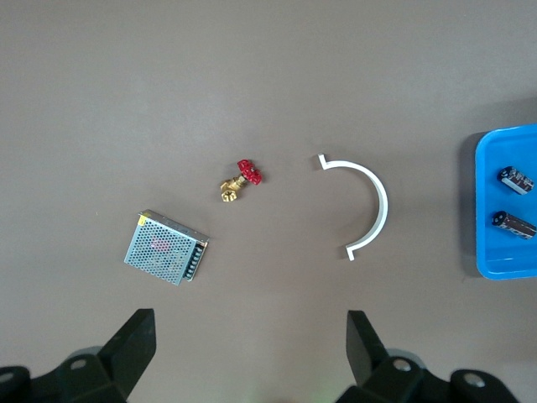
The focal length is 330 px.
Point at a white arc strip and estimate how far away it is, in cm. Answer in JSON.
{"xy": [375, 230], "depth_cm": 57.2}
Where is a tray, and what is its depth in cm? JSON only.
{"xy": [506, 256], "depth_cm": 59.0}
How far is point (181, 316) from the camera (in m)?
0.65
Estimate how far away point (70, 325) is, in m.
0.67
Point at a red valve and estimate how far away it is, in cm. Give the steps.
Location: (250, 172)
Opposite edges: (240, 161), (259, 182)
Size in the image = sqrt((259 - 240)**2 + (182 - 161)**2) = 28 px
True size ~ 4.8 cm
Distance = focal length * true size / size in the image = 330 * 4.8 / 28 = 56.6 cm
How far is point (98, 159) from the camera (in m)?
0.59
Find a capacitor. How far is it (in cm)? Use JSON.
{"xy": [504, 220], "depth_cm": 55.2}
